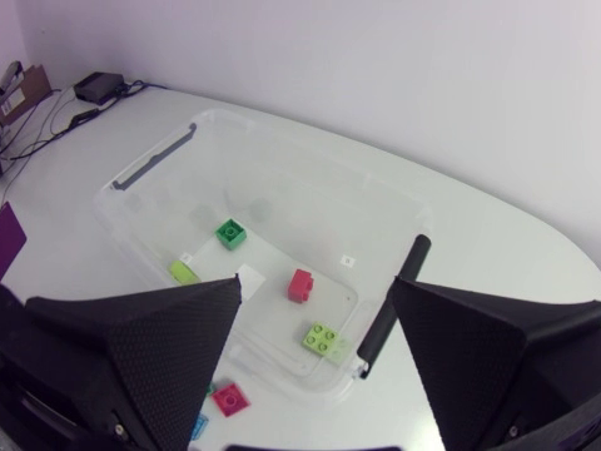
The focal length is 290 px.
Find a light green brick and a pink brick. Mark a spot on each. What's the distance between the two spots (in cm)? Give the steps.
Light green brick: pixel (326, 338), depth: about 30.2 cm
Pink brick: pixel (301, 287), depth: about 33.1 cm
Gap in the image plane: about 6.2 cm
Depth gap = 33.1 - 30.2 = 2.9 cm
Distance = sqrt(gap in the image plane^2 + depth gap^2) = sqrt(6.2^2 + 2.9^2) = 6.8 cm
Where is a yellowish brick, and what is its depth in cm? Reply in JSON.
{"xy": [184, 268], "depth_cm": 33.0}
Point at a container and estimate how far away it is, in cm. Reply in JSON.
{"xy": [308, 177], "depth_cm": 28.9}
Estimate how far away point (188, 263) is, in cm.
37.2
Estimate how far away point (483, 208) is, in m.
0.48
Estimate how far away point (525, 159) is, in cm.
42.7
